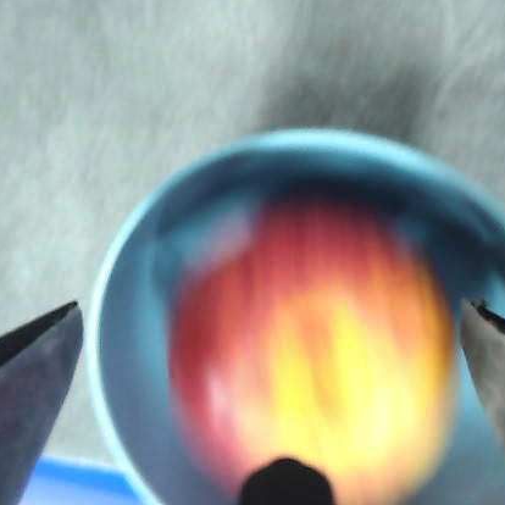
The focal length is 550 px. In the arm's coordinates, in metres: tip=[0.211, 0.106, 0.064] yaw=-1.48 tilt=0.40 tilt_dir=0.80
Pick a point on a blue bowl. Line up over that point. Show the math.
Blue bowl: at (125, 286)
Going straight down, the gripper lands at: (278, 316)
Error right in the picture ≈ -0.045 m
Error up in the picture ≈ 0.004 m
Picture right, in the arm's axes = (cos(yaw), sin(yaw)) = (cos(-1.48), sin(-1.48)) = (0.091, -0.996)
Picture up, in the arm's axes = (-sin(yaw), cos(yaw)) = (0.996, 0.091)
Move = error right * picture right + error up * picture up = -0.045 * (0.091, -0.996) + 0.004 * (0.996, 0.091) = (0.000, 0.045) m
New position = tip + move = (0.211, 0.106) + (0.000, 0.045) = (0.211, 0.151) m
Distance to move = sqrt(0.000^2 + 0.045^2) = 0.045 m
Lined up before the move (within 0.02 m)? 0.045 >= 0.02, so no
